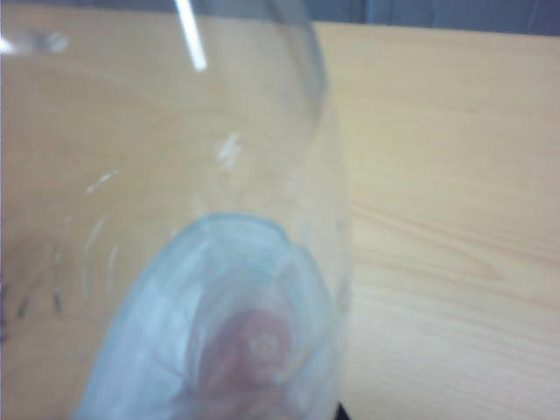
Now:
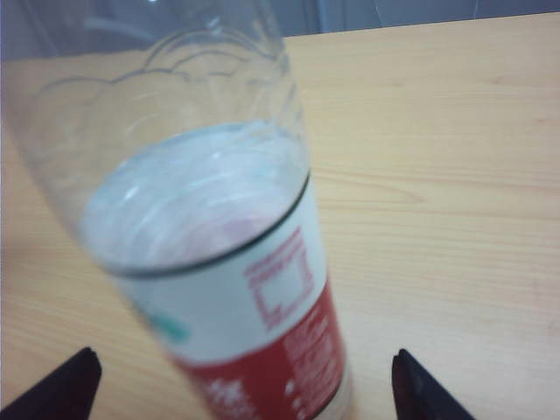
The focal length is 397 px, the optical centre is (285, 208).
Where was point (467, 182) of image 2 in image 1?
[547, 261]
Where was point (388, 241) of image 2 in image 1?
[455, 327]
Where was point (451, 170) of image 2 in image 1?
[528, 240]
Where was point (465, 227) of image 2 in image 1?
[545, 324]
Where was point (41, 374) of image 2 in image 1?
out of view
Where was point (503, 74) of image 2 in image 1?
out of view
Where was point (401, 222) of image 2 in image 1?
[469, 303]
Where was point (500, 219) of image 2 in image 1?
out of view
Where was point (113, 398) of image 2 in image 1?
out of view
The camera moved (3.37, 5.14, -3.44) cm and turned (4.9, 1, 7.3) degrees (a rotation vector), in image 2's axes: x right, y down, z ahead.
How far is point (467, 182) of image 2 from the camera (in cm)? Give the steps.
Match in image 1: (547, 261)
Lens distortion: small
Without the rotation = (547, 261) rotated by (-4.9, -1, -7.3) degrees = (547, 262)
Shift in x = 547 - 467 = 80 px
Pixels from centre = 547 - 285 = 262 px
Depth = (focal length * move right - pixels from centre * move ahead) / shift = (397 * 3.37 - 262 * (-3.44)) / 80 = (1337.89 - (-901.28)) / 80 = 2239.17 / 80 = 28.0 cm
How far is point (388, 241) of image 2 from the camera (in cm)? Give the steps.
Match in image 1: (455, 327)
Lens distortion: small
Without the rotation = (455, 327) rotated by (-4.9, -1, -7.3) degrees = (468, 341)
Shift in y = 341 - 241 = 100 px
Pixels from centre = 341 - 208 = 133 px
Depth = (focal length * move down - pixels from centre * move ahead) / shift = (397 * 5.14 - 133 * (-3.44)) / 100 = (2040.58 - (-457.52)) / 100 = 2498.1 / 100 = 25.0 cm
